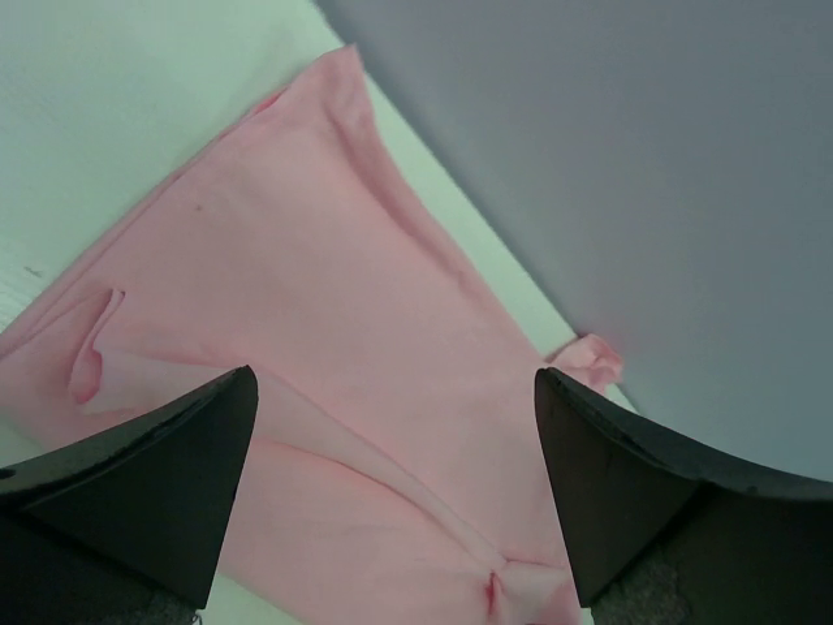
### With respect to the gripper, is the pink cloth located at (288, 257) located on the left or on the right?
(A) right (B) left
(B)

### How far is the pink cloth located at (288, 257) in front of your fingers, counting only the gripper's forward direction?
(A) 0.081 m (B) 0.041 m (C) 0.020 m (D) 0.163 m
(D)

